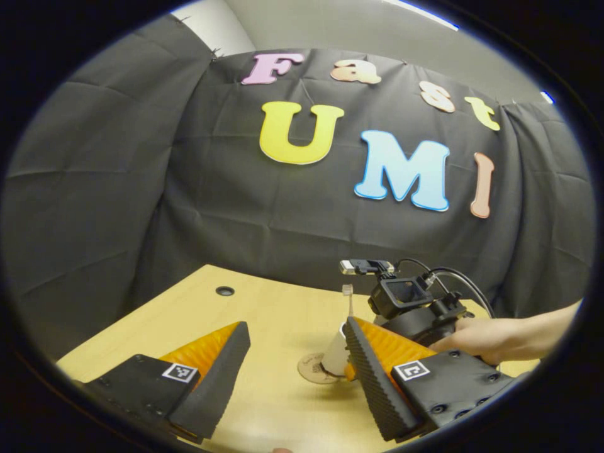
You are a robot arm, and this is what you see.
### How much distance separates the camera from the spot at pixel <428, 194>? Measure in centimeters.
77.5 cm

### depth from camera for the spot at pixel <264, 106>
Measure in centimeters.
82.1 cm

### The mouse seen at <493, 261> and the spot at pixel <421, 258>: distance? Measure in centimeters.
Not in this picture

### Where in the image do you see a coaster, and how far from the camera (in centimeters)?
<312, 367>, 30.7 cm

